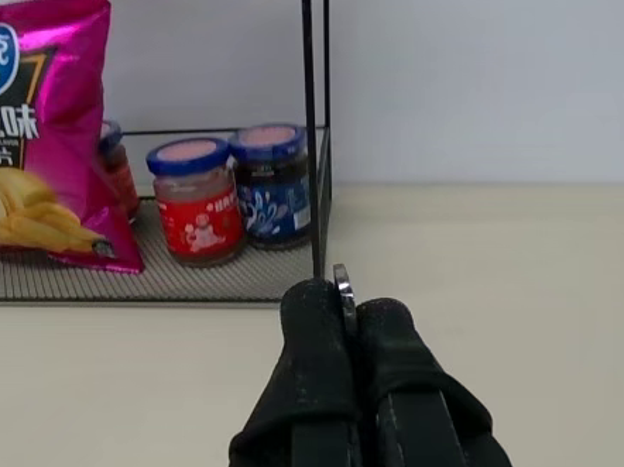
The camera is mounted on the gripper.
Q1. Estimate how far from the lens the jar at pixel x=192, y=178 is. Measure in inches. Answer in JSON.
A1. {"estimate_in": 15.1}

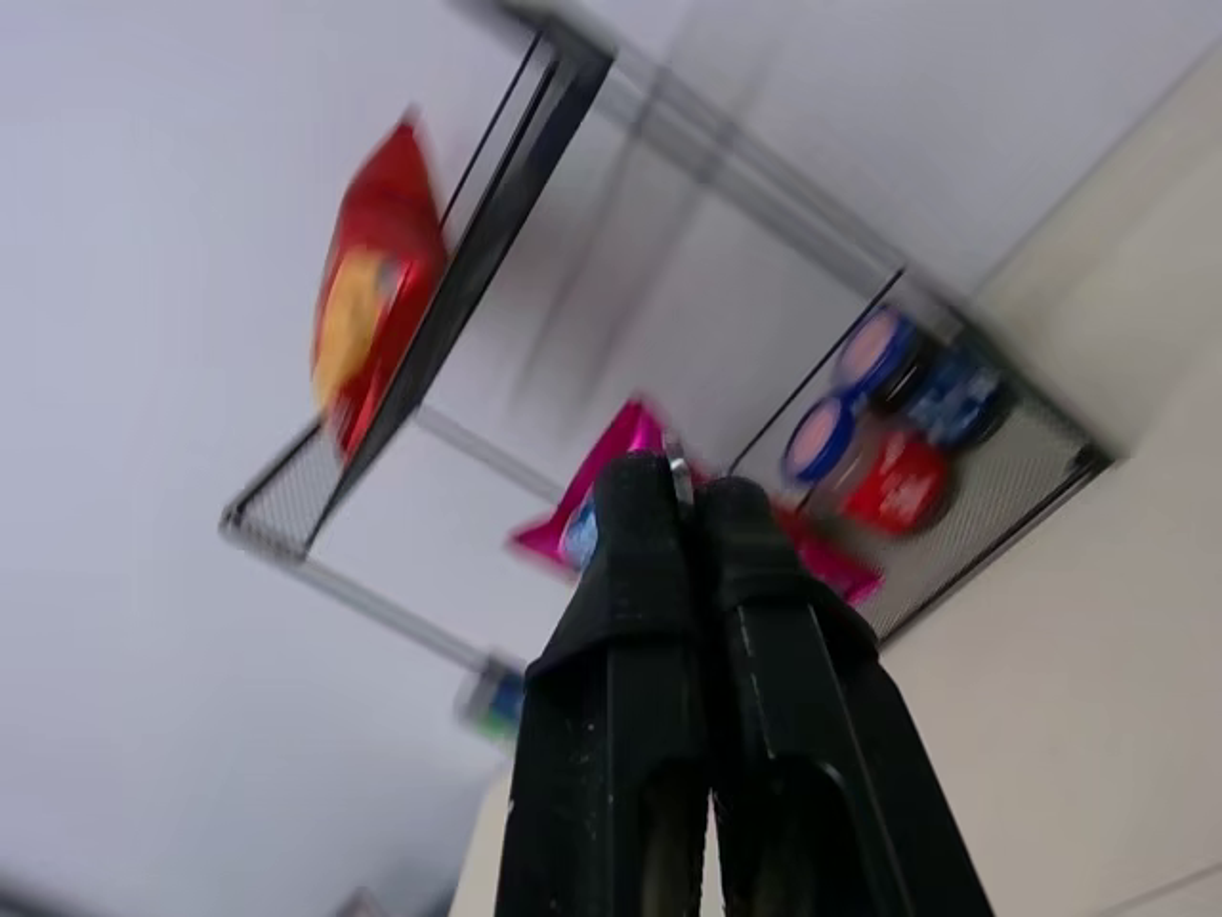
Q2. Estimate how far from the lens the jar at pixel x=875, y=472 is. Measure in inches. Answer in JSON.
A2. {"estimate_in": 16.4}

